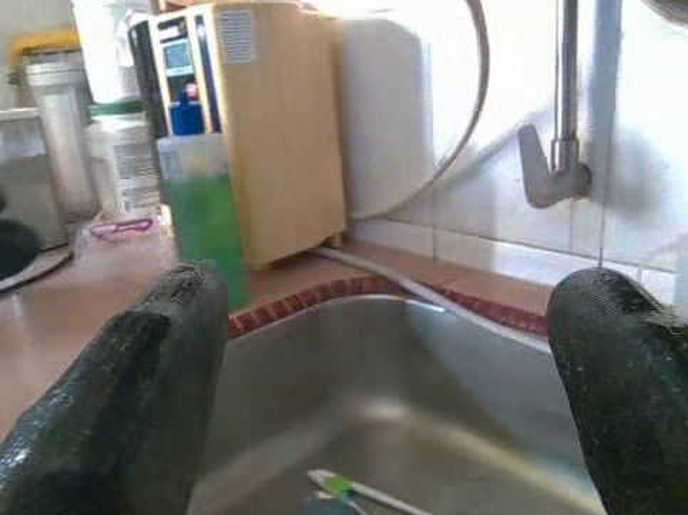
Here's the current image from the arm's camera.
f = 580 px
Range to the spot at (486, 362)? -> I'd say 51.9 centimeters.
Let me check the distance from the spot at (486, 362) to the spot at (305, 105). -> 33.2 centimeters or so.
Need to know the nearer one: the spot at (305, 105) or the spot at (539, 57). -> That would be the spot at (539, 57).
